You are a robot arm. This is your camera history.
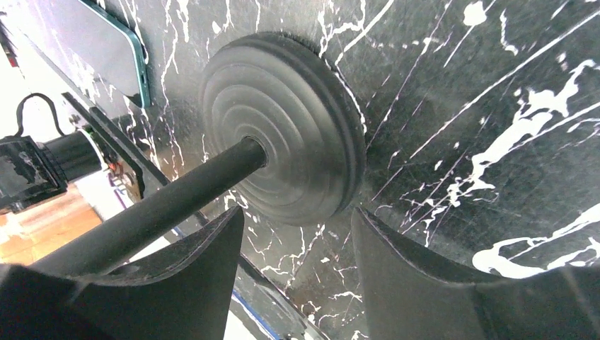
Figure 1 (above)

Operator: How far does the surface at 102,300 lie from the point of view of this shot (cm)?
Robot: 4.5 centimeters.
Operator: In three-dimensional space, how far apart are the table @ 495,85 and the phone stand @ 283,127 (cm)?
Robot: 9.2 centimeters.
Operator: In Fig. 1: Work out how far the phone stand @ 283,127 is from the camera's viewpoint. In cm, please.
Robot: 15.5 centimeters.
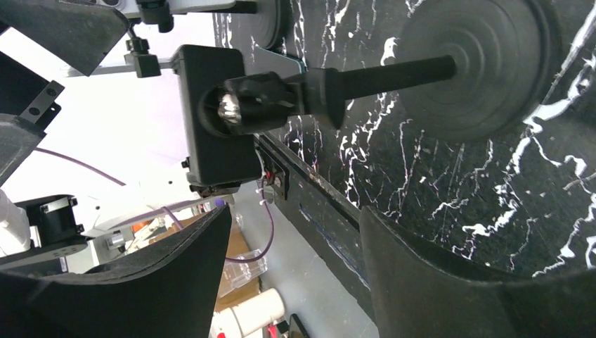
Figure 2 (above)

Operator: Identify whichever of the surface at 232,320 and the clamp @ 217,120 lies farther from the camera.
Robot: The surface at 232,320.
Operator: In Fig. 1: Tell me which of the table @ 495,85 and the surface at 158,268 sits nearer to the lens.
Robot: The surface at 158,268.
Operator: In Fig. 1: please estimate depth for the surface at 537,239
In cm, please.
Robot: 11.6 centimeters.
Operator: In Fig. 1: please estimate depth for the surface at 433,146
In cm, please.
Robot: 12.6 centimeters.
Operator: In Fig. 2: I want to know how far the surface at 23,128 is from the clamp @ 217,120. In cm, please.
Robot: 8.5 centimeters.
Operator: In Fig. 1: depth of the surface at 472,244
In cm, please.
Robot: 13.5 centimeters.
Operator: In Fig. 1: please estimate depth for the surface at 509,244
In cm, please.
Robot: 12.4 centimeters.
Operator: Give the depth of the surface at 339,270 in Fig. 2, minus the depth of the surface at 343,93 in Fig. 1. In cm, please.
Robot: 33.0 centimeters.
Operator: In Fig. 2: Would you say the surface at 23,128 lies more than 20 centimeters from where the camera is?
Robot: No.
